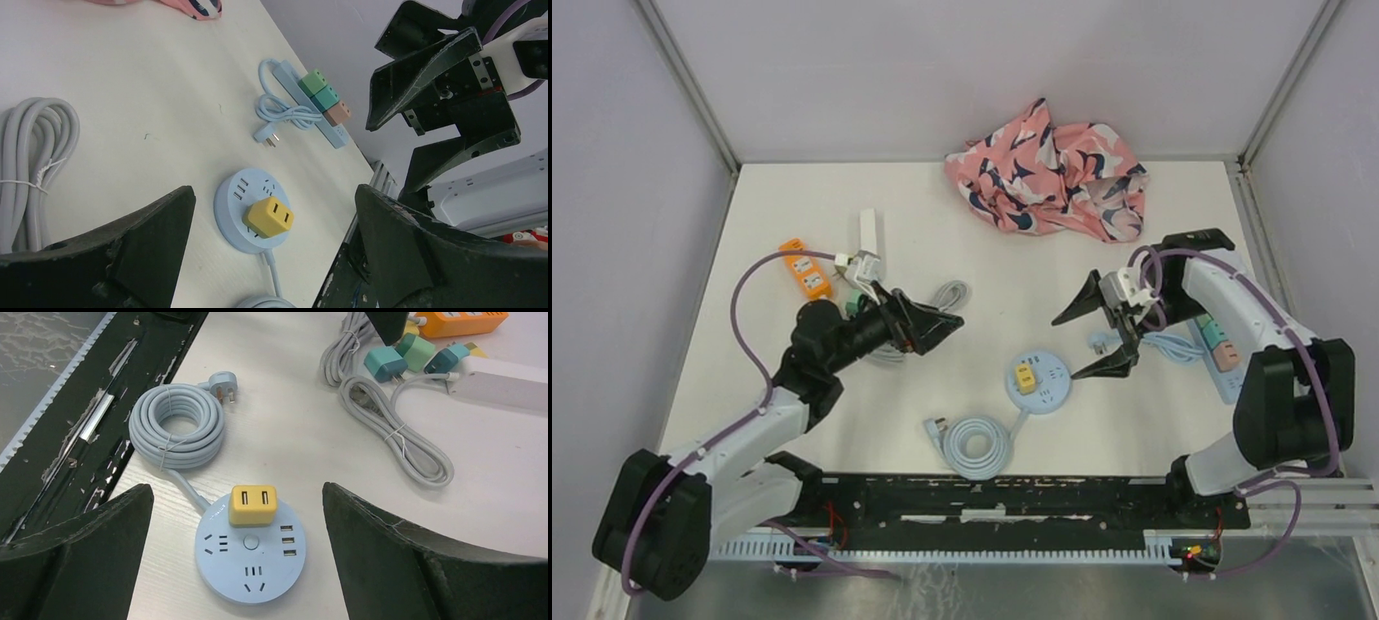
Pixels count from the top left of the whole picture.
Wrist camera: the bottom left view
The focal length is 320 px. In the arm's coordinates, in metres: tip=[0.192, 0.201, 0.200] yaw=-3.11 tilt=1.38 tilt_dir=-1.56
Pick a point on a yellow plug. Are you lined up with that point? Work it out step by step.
Yellow plug: at (253, 505)
Where the gripper would land if lowered straight down: (217, 555)
Error right in the picture ~ 0.027 m
Error up in the picture ~ 0.033 m
Picture right, in the arm's axes = (cos(yaw), sin(yaw)) = (cos(-3.11), sin(-3.11)) = (-1.000, -0.032)
Picture up, in the arm's axes = (-sin(yaw), cos(yaw)) = (0.032, -1.000)
Move = error right * picture right + error up * picture up = 0.027 * (-1.000, -0.032) + 0.033 * (0.032, -1.000) = (-0.026, -0.034) m
Goal = tip + move = (0.192, 0.201) + (-0.026, -0.034) = (0.166, 0.167) m
Distance to move = sqrt((-0.026)**2 + (-0.034)**2) = 0.043 m
Lined up (within 0.02 m)? 0.043 >= 0.02, so no
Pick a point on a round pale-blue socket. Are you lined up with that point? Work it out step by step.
Round pale-blue socket: at (251, 573)
Where the gripper would land if lowered straight down: (217, 555)
Error right in the picture ~ 0.033 m
Error up in the picture ~ -0.016 m
Picture right, in the arm's axes = (cos(yaw), sin(yaw)) = (cos(-3.11), sin(-3.11)) = (-1.000, -0.032)
Picture up, in the arm's axes = (-sin(yaw), cos(yaw)) = (0.032, -1.000)
Move = error right * picture right + error up * picture up = 0.033 * (-1.000, -0.032) + (-0.016) * (0.032, -1.000) = (-0.034, 0.015) m
Goal = tip + move = (0.192, 0.201) + (-0.034, 0.015) = (0.158, 0.216) m
Distance to move = sqrt((-0.034)**2 + 0.015**2) = 0.037 m
Lined up (within 0.02 m)? 0.037 >= 0.02, so no
